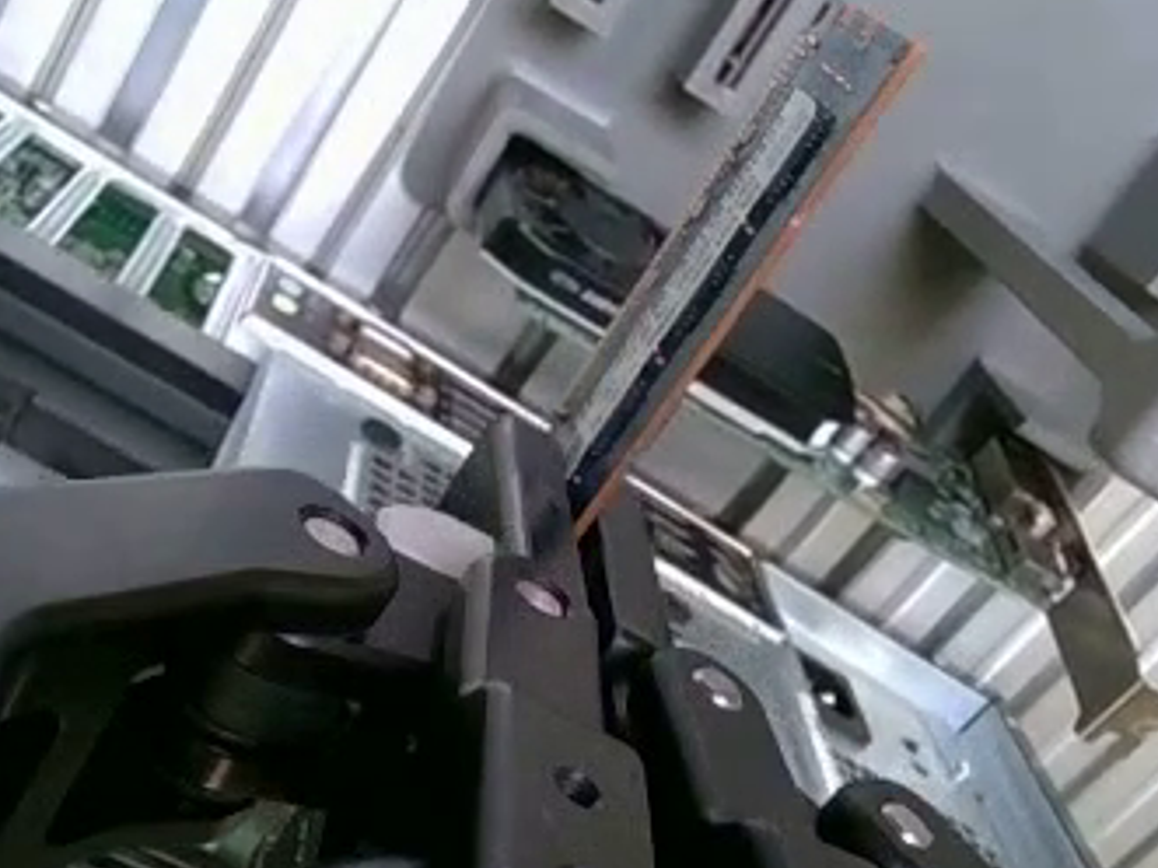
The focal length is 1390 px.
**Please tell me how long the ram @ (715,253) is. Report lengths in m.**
0.05 metres

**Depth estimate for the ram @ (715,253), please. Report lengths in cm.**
13 centimetres

